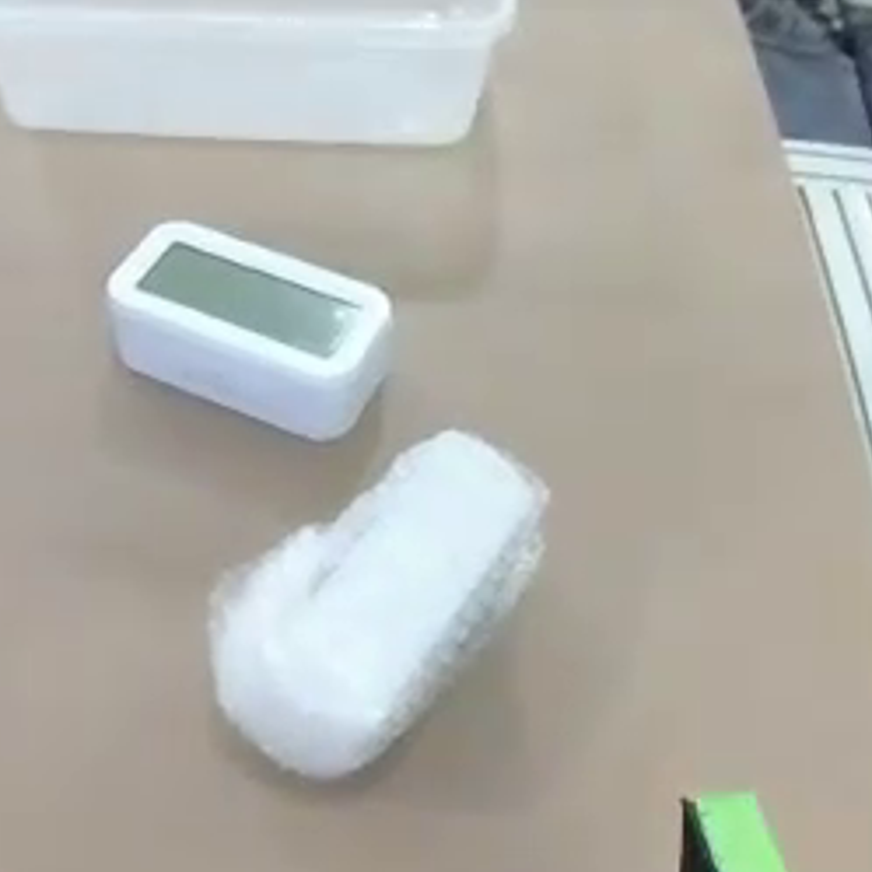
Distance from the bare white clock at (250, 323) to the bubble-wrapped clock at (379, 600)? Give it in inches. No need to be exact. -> Roughly 7 inches in a straight line.
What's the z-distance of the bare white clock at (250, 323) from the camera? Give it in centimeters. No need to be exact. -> The camera is 61 centimeters from the bare white clock at (250, 323).
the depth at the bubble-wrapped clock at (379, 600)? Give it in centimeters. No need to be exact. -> Maybe 48 centimeters.
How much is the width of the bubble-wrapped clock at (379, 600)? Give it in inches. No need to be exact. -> 3 inches wide.
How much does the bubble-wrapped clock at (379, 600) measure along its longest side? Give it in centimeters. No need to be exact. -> About 16 centimeters, I think.
